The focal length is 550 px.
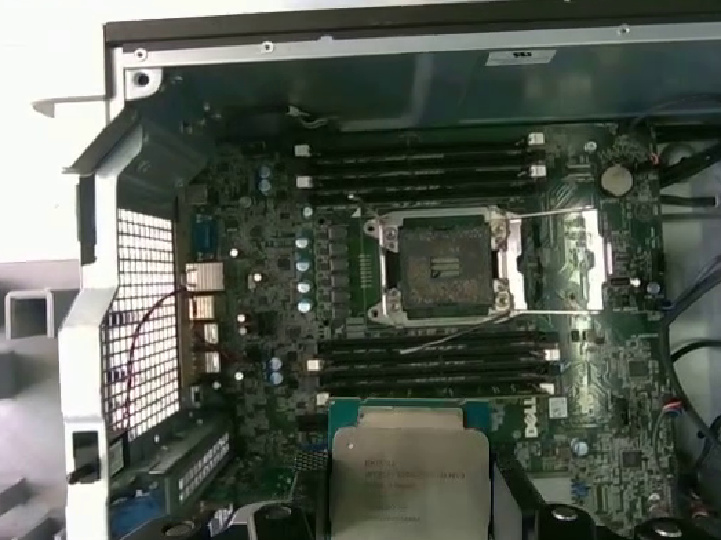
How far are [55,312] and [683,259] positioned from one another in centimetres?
40.9

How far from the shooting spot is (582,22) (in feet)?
0.670

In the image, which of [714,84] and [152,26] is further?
[714,84]

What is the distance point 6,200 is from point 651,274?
445 mm

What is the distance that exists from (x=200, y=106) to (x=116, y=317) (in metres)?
0.114

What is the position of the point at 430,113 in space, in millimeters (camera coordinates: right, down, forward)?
(42, -94, 326)

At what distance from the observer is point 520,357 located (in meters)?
0.349

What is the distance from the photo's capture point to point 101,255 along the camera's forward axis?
0.744 feet

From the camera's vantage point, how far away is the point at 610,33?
0.671 ft

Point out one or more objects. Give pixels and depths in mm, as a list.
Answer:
- cpu [410, 486]: 148 mm

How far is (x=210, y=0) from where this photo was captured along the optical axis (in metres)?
0.385

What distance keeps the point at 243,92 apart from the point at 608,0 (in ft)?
0.539

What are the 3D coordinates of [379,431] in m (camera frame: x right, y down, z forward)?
(0.005, 0.044, 0.150)

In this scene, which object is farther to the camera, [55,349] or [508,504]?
[55,349]

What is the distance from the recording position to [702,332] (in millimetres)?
360

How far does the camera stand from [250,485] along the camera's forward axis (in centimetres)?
35.7

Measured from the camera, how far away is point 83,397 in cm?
21.1
